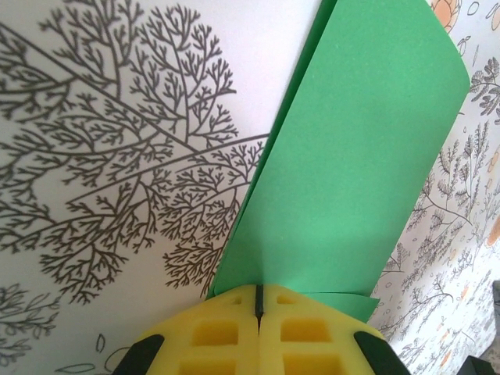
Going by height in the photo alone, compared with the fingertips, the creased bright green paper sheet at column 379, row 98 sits higher.
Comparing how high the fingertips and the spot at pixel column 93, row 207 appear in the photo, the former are lower.
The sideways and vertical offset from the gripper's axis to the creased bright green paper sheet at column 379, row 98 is 3.9cm right and 5.5cm up.
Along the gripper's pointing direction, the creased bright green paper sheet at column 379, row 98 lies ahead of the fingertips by 3.2cm.
